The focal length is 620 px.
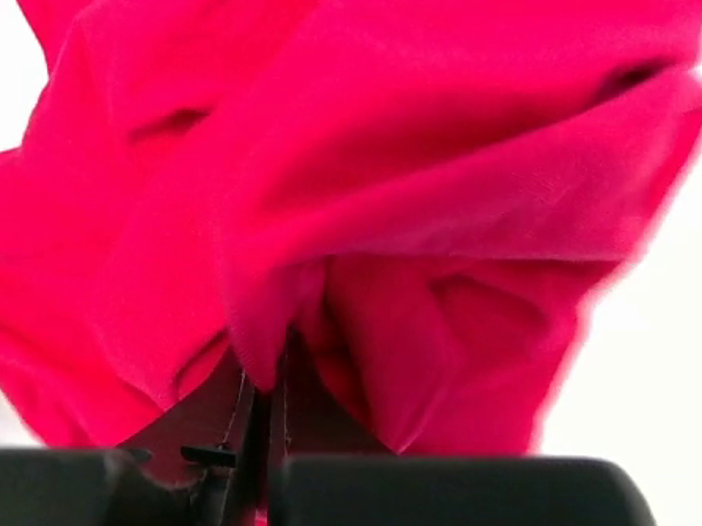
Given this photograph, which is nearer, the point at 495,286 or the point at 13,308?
the point at 495,286

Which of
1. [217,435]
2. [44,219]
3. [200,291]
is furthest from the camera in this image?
[44,219]

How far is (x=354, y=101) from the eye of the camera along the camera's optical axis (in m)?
0.14

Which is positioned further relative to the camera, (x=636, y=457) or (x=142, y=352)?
(x=636, y=457)

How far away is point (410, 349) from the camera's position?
0.16 m

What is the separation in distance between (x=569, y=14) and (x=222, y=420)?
12.7 centimetres

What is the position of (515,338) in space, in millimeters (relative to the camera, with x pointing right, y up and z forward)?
(46, -21, 178)

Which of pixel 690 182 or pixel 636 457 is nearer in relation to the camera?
pixel 690 182

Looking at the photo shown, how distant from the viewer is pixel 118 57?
0.528 ft

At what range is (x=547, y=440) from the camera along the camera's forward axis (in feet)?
0.76

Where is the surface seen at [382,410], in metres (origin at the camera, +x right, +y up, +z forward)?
(0.008, -0.037, 0.155)

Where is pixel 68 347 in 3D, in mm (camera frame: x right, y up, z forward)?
(-96, -29, 202)

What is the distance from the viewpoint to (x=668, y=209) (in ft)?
0.68

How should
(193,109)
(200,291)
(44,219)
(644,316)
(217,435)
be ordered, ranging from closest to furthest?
(217,435), (200,291), (193,109), (44,219), (644,316)

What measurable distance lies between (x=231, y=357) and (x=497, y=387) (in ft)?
0.30

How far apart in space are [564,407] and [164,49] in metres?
0.18

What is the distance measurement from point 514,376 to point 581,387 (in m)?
0.06

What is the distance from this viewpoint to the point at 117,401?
0.651 feet

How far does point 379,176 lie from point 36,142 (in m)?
0.11

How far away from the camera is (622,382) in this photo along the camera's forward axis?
223 mm

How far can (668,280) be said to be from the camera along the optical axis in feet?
0.70

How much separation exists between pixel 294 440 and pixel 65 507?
0.05 metres

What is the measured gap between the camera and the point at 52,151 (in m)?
0.18
